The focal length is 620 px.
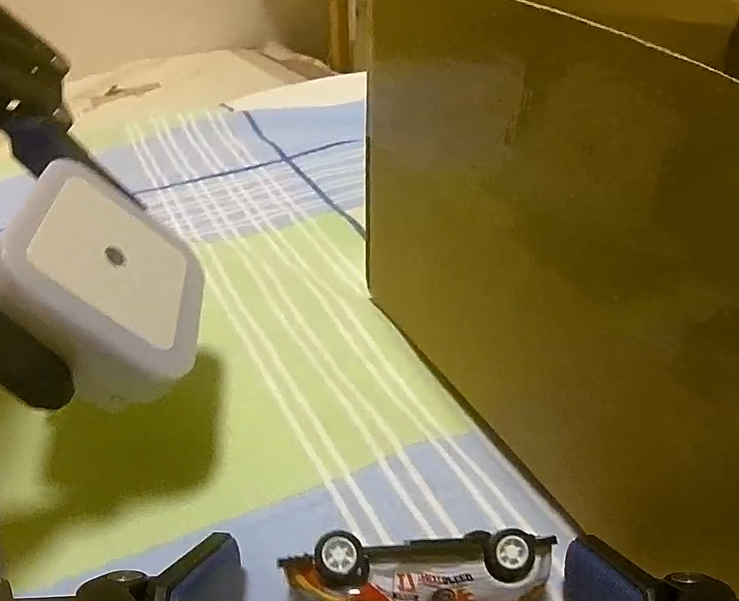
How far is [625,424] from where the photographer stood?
130 millimetres

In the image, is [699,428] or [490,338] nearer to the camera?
[699,428]

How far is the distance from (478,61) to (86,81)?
155.8cm

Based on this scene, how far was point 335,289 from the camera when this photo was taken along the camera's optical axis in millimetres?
247

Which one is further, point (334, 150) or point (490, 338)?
point (334, 150)

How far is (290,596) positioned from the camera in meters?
0.143

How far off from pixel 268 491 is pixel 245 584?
0.030 metres

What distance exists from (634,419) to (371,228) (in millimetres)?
121

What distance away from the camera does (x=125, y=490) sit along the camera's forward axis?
0.167 meters

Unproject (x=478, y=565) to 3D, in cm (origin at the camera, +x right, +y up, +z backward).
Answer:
(2.2, -5.5, -12.2)

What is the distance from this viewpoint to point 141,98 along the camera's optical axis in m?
1.299

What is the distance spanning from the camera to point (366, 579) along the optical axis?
120mm

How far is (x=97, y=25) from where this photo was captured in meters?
1.399

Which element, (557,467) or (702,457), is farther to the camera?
(557,467)

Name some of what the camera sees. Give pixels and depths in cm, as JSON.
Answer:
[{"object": "small toy car", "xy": [417, 574], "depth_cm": 12.1}]

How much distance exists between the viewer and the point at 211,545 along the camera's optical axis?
112mm

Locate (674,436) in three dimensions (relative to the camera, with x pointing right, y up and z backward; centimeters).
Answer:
(6.2, -2.6, -11.7)

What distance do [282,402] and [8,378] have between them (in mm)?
88
